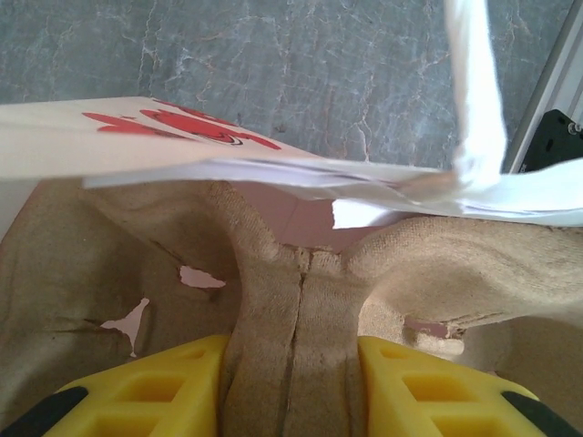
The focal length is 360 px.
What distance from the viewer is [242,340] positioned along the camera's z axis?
76 mm

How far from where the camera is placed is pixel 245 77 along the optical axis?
0.323m

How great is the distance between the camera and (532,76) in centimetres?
41.2

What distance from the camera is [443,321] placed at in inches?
4.46

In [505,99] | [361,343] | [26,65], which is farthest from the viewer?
[505,99]

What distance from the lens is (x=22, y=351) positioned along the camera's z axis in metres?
0.100

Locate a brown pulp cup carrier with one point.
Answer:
(100, 246)

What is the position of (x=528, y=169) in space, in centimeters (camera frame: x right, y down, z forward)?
(26.8, -5.5, 39.3)

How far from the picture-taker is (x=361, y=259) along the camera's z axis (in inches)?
2.98

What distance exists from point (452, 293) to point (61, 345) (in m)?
0.113

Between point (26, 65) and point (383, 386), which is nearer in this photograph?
point (383, 386)

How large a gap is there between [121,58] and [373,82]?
9.17 inches

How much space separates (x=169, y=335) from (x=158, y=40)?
280 mm

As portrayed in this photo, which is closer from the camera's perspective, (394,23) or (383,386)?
(383,386)

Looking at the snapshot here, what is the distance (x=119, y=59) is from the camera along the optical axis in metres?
0.296

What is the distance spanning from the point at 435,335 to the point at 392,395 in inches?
2.43

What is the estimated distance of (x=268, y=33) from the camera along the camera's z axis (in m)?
0.331

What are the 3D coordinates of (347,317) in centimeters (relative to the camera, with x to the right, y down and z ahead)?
(1.3, 2.1, 7.7)
